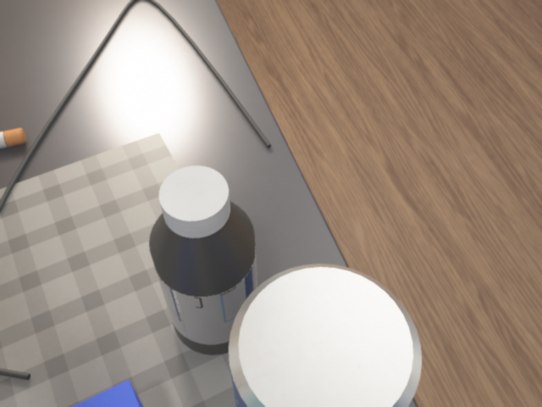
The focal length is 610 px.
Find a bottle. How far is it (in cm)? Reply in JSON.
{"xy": [202, 257], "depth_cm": 27.1}
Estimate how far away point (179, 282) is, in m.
0.28
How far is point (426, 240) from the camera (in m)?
1.16
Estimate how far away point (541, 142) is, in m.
1.30
